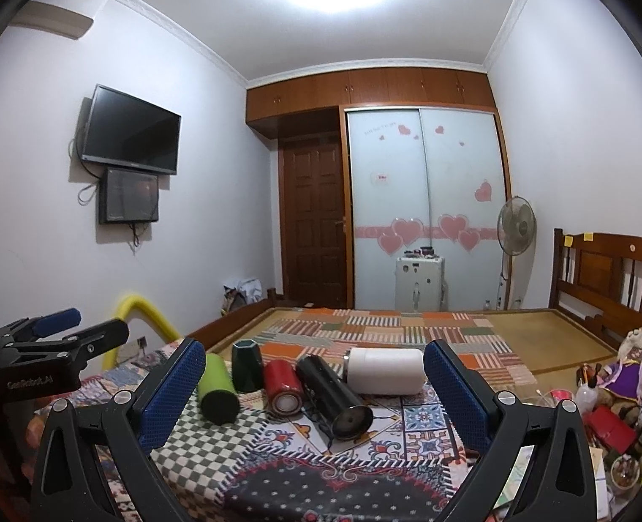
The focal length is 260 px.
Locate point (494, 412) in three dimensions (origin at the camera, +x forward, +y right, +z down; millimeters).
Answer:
(57, 54, 46)

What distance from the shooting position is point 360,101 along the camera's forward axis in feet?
6.896

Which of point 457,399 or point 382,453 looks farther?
point 382,453

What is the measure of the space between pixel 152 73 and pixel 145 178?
2.608ft

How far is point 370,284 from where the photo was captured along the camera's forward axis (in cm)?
232.6

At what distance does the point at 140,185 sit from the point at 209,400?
1.343 meters

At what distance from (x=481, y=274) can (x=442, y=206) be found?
70.3 cm

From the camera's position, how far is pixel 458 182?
2.000 metres

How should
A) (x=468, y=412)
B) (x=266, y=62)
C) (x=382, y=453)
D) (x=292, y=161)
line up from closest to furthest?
(x=468, y=412)
(x=382, y=453)
(x=266, y=62)
(x=292, y=161)

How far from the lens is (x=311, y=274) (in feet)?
10.050

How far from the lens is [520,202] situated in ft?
4.686

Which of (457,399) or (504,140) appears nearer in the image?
(457,399)

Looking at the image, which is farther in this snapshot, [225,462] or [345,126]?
[345,126]

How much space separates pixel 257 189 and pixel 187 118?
1254mm

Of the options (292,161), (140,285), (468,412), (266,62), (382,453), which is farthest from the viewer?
(292,161)

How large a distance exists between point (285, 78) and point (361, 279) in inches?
86.14

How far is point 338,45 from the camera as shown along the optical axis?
1749 millimetres

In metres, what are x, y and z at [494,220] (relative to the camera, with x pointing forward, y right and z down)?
(1.940, 1.547, -0.376)

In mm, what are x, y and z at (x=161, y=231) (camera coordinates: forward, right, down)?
(1430, -1007, -193)

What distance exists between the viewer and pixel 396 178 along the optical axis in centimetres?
216.0

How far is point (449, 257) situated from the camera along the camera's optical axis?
6.891ft

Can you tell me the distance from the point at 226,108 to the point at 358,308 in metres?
2.269

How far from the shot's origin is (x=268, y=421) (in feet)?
1.135
